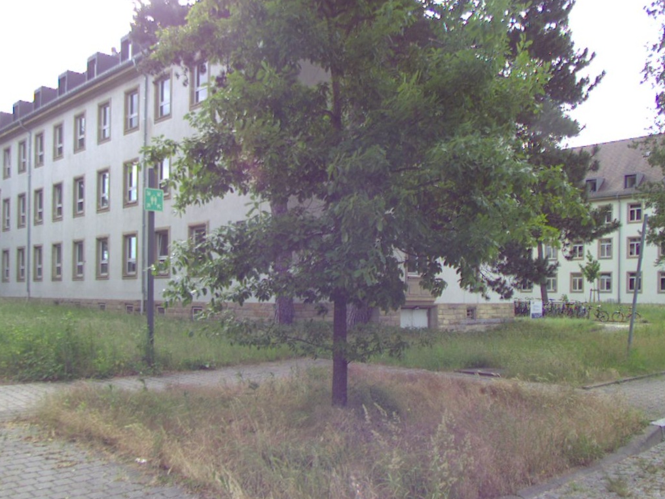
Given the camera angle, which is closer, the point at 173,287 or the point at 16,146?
the point at 173,287

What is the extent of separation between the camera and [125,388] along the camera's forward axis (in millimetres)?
9071

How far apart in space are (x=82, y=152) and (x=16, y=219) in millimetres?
10557

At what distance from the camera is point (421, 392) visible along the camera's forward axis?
8.43 meters

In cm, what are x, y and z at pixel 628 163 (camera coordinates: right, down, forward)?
(3214, -896, 7543)

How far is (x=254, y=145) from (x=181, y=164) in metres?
0.93

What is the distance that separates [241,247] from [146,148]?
1.75 meters

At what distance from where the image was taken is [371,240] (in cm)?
617

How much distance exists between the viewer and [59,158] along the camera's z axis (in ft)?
122

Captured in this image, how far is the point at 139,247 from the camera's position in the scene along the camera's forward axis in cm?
3046

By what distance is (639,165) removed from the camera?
74.0 m

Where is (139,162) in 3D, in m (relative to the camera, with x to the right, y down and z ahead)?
(-2.20, -0.96, 7.25)

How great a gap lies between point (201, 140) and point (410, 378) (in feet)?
15.2

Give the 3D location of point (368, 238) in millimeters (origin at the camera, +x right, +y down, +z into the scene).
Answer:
(334, -104, 6421)

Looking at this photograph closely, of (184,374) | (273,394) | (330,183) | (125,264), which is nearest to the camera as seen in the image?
(330,183)

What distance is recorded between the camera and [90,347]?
1074 cm

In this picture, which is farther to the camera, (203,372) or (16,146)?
(16,146)

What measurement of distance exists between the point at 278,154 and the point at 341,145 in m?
0.75

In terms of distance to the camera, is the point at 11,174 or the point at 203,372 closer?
the point at 203,372

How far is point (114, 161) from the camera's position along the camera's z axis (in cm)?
3231

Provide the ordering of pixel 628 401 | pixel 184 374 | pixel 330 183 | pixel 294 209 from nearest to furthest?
pixel 330 183 → pixel 294 209 → pixel 628 401 → pixel 184 374

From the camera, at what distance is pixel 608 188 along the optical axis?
73048mm

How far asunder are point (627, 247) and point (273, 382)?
69.4 meters
